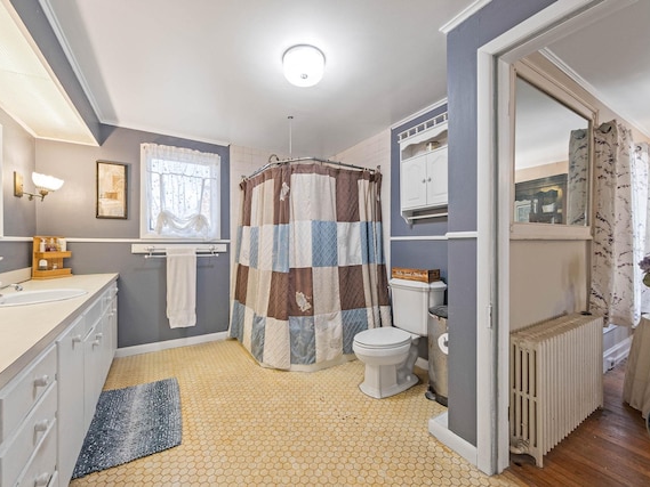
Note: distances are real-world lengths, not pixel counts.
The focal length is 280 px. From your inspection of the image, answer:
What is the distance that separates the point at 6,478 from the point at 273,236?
6.64 feet

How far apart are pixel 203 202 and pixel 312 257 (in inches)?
58.7

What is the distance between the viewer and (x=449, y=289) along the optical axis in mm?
1581

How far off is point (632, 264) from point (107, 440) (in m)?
4.03

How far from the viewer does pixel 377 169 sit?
2983 millimetres

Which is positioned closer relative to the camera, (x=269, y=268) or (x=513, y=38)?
(x=513, y=38)

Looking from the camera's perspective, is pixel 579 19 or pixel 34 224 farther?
pixel 34 224

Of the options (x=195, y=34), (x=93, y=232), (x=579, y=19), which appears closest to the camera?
(x=579, y=19)

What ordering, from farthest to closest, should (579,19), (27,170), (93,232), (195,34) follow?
(93,232) > (27,170) > (195,34) > (579,19)

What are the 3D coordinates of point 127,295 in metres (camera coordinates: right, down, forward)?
(-1.99, 0.53, 2.67)

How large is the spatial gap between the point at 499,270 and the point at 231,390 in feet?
6.49

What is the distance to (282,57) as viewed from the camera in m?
1.76

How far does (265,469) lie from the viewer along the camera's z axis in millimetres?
1385

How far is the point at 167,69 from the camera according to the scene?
1.86 m

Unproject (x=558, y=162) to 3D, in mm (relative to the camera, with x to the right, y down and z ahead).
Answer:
(1587, -556, 2006)

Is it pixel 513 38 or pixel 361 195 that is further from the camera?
pixel 361 195

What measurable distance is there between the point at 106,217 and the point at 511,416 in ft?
11.5

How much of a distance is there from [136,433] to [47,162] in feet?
7.89

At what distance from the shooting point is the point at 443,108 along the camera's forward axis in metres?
2.35

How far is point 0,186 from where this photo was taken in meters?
1.68

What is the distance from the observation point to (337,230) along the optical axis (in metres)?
2.66

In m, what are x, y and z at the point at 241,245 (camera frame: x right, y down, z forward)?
(-0.97, 0.03, 3.13)

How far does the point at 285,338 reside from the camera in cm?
241
